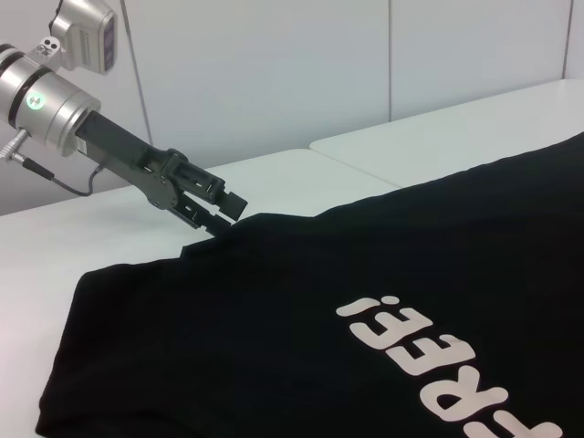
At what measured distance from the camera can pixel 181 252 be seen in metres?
0.537

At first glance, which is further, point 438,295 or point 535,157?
point 535,157

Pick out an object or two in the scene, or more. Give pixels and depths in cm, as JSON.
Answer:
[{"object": "lettering", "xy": [438, 359], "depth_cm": 35.5}, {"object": "shirt", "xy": [301, 310], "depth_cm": 42.2}]

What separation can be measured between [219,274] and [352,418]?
201 millimetres

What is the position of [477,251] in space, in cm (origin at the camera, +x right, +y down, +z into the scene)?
(15.8, 2.7, 48.7)

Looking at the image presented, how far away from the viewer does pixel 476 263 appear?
1.536ft

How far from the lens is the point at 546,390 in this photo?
1.065 ft

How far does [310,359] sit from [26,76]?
13.48 inches

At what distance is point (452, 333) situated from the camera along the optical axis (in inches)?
14.97

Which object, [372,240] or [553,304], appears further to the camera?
[372,240]

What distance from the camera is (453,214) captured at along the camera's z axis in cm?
55.7

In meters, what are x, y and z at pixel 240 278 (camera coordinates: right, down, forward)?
(-0.049, 0.050, 0.470)

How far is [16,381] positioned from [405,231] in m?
0.347

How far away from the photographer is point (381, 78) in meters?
0.906

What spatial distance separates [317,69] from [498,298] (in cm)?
53.7

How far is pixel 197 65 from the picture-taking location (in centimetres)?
77.5

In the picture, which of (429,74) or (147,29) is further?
(429,74)

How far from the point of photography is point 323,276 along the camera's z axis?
1.531ft
